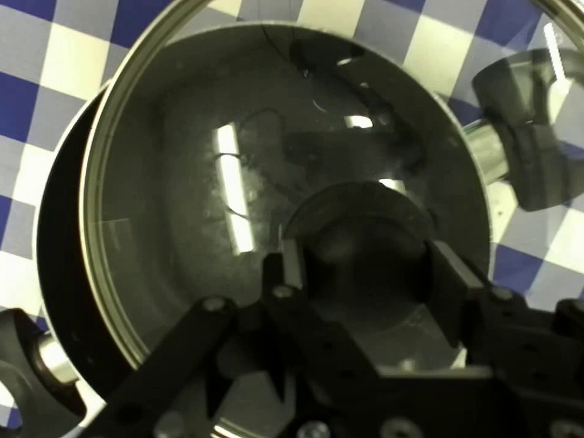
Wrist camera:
Between the surface at (16, 291) and the surface at (285, 190), the lens is nearest to the surface at (285, 190).
